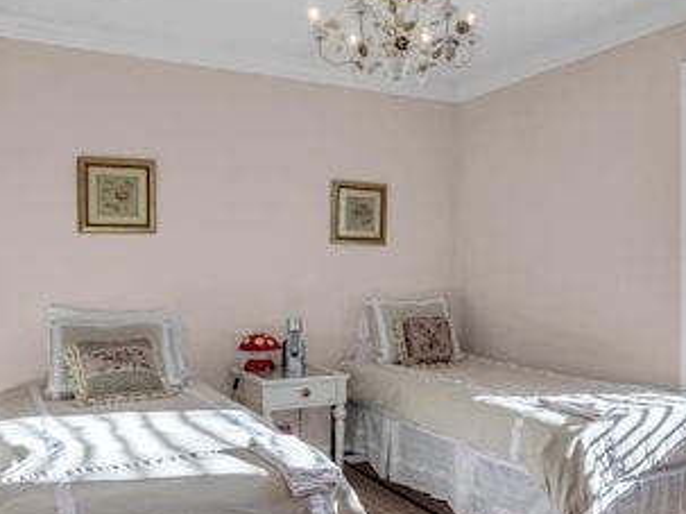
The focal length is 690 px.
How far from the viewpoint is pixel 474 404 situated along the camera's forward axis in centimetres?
319

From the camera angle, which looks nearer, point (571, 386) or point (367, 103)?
point (571, 386)

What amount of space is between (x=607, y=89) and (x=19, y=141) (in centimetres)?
321

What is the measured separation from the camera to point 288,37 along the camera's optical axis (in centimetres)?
398

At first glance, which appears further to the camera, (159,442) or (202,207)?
(202,207)

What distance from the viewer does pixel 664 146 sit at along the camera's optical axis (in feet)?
11.6

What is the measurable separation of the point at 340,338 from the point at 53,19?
2.52m

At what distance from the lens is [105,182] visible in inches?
152

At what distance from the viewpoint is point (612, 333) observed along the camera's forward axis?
3793 millimetres

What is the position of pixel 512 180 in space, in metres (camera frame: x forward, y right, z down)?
(4.53, 1.11, -0.50)

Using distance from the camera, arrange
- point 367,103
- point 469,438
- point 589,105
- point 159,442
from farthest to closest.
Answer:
point 367,103 > point 589,105 > point 469,438 > point 159,442

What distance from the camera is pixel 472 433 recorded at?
10.3ft

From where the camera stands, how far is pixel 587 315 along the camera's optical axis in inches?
156

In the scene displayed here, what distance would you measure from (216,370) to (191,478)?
2.12 m

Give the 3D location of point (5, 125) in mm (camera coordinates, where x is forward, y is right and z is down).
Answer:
(3651, -1778, -690)

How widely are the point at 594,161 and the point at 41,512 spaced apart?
3304 mm

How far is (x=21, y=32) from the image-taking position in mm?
3682

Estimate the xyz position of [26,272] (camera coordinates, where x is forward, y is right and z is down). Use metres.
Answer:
(3.68, -1.69, 0.09)

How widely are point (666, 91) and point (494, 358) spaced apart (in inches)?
78.4

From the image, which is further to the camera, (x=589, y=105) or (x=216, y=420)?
(x=589, y=105)

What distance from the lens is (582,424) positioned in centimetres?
269

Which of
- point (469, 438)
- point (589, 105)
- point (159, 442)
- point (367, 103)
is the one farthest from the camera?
point (367, 103)

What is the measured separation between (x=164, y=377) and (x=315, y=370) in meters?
1.01
